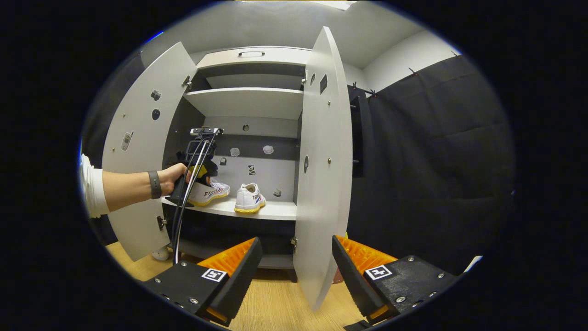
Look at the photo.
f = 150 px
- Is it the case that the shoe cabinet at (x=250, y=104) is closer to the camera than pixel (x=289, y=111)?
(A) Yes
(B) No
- (A) Yes
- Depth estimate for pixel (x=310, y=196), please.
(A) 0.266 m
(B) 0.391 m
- (A) 0.266 m
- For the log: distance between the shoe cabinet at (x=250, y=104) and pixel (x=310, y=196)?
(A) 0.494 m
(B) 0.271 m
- (A) 0.494 m
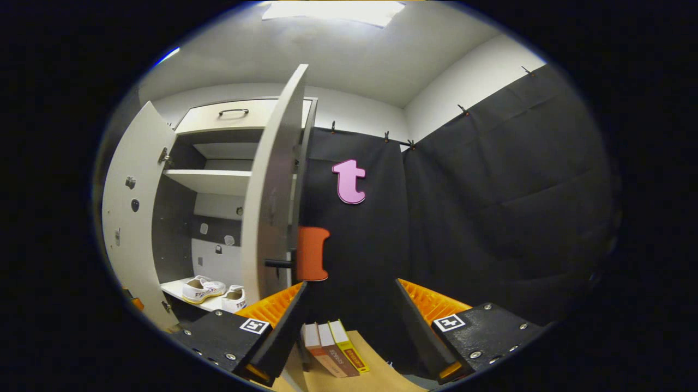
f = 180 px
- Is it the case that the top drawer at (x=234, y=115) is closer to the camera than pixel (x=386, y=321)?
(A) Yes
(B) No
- (A) Yes
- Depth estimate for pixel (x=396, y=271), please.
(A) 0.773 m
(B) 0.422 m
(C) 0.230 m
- (A) 0.773 m
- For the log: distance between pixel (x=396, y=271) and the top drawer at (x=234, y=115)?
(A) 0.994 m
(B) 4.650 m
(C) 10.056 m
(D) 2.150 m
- (A) 0.994 m
